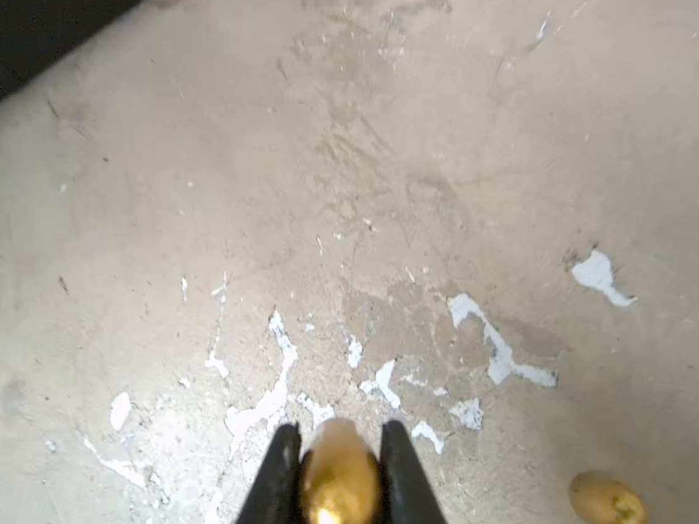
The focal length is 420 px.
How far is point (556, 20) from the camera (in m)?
0.30
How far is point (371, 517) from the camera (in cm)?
7.2
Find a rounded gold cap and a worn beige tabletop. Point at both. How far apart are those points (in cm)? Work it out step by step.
Rounded gold cap: at (338, 496), depth: about 7.3 cm
Worn beige tabletop: at (451, 126), depth: about 28.1 cm
Difference across the image: about 12.5 cm
Depth difference = 28.1 - 7.3 = 20.8 cm
Distance = sqrt(difference across the image^2 + depth difference^2) = sqrt(12.5^2 + 20.8^2) = 24.3 cm
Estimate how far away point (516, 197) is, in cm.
25.3
